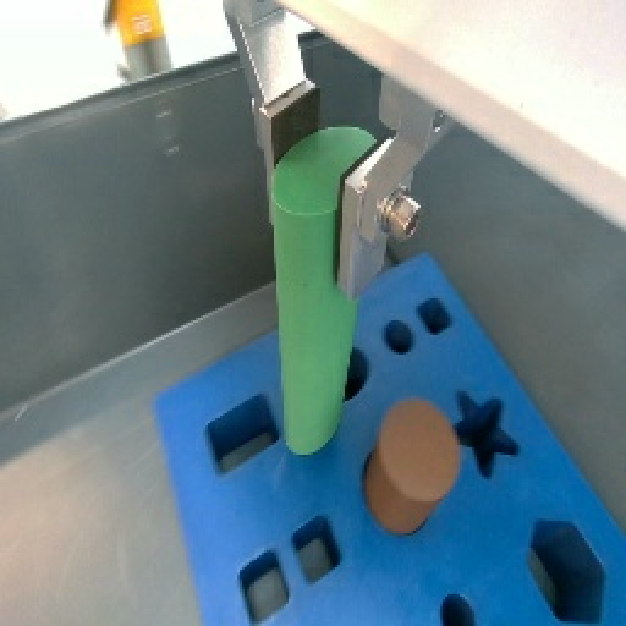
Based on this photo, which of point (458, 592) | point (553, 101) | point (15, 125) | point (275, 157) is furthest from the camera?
point (15, 125)

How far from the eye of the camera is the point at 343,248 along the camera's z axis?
12.6cm

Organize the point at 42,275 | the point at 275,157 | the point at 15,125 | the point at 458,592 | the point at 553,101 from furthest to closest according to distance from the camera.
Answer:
the point at 42,275, the point at 15,125, the point at 458,592, the point at 275,157, the point at 553,101

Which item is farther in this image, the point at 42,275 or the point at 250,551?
the point at 42,275

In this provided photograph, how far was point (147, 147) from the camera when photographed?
26.6cm

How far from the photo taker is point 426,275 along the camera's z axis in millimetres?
307

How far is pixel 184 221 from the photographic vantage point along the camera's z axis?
0.301m

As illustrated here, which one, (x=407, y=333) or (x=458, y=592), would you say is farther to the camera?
(x=407, y=333)

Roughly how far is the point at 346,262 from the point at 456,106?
6.2 centimetres

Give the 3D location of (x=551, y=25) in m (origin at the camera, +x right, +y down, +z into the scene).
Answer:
(0.039, -0.034, 0.060)

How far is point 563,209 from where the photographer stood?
28.0cm

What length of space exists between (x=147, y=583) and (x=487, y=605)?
207mm

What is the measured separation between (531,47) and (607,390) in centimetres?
26.7

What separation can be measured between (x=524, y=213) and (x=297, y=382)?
226 mm

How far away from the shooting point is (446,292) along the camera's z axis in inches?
11.80

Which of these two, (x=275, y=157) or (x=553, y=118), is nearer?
(x=553, y=118)

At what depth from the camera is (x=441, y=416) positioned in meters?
0.198

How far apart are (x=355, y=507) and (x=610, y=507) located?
17.5cm

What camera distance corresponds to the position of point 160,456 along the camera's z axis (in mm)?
286

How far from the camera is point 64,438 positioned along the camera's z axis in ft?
0.949

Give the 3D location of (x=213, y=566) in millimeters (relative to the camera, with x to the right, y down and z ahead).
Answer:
(-51, 105, 209)

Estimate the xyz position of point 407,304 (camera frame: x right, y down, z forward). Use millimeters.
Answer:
(78, -5, 294)

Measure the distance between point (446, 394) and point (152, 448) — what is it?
0.711ft
